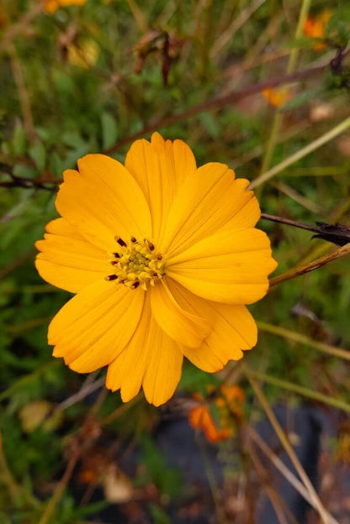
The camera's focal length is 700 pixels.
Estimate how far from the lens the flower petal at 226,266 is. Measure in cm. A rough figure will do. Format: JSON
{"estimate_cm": 16}
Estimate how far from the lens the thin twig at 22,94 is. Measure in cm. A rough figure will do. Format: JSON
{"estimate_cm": 28}
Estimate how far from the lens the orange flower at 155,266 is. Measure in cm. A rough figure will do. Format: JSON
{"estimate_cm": 16}
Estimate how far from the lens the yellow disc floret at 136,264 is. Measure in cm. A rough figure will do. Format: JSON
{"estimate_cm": 16}
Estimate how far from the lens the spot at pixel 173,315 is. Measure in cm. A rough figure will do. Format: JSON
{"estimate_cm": 16}
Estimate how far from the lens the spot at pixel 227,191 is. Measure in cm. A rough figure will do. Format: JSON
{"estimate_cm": 16}
